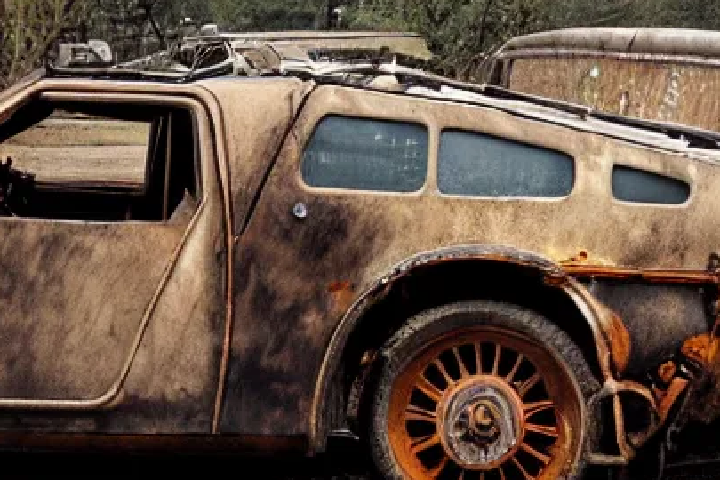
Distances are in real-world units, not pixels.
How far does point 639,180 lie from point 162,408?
1.80 m

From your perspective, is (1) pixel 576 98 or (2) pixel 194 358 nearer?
(2) pixel 194 358

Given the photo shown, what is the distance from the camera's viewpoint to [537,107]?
5779mm

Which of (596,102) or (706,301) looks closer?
(706,301)

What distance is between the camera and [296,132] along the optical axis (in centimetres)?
544

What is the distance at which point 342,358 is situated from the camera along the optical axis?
5.38m

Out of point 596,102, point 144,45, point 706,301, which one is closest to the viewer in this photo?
point 706,301

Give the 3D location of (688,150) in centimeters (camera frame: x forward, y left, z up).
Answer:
(552, -115, 32)

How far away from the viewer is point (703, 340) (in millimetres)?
5267

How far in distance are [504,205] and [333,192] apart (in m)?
0.58

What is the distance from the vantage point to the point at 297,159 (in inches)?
213

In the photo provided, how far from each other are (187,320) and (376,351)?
0.65 m

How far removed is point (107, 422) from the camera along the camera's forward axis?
5.35m

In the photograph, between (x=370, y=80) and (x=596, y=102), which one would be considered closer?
(x=370, y=80)

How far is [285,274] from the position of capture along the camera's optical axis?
534 cm

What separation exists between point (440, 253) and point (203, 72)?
122 cm

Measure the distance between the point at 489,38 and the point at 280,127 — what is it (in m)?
31.2

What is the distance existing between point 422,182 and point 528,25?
1254 inches

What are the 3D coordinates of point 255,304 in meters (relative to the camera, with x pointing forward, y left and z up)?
(5.34, 0.35, -0.22)

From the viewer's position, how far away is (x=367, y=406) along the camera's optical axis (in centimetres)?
545

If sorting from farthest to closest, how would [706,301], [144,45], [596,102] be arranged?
[144,45]
[596,102]
[706,301]

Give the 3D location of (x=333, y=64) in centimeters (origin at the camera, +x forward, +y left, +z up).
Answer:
(638, 11, 71)

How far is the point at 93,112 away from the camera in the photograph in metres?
5.70
